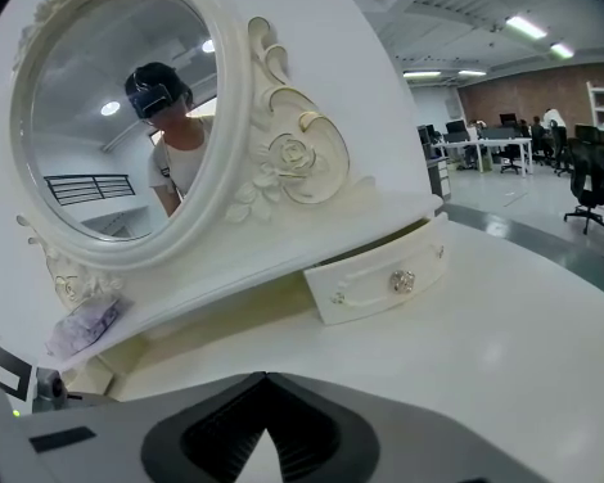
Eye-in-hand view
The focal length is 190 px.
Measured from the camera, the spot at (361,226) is 21 centimetres away.
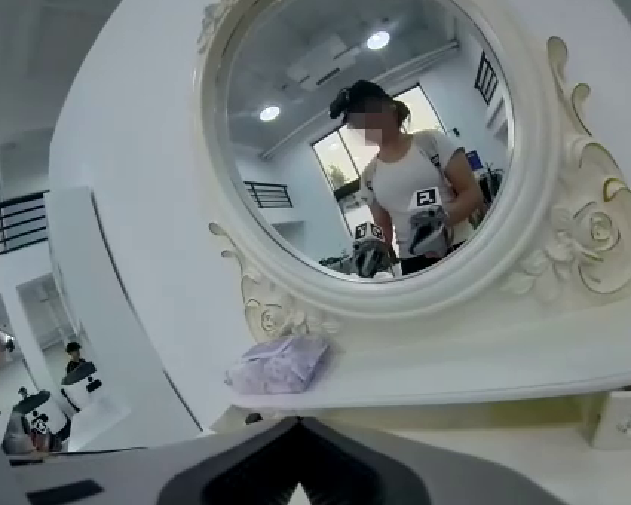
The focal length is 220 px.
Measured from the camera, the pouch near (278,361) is 29 centimetres away.
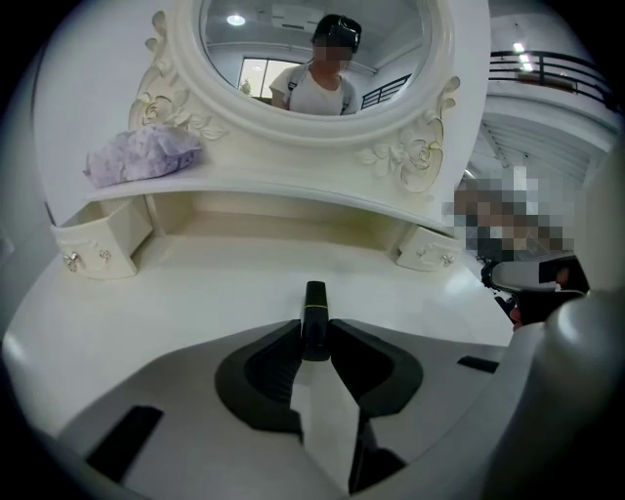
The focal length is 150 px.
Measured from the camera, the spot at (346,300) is 16 centimetres away.
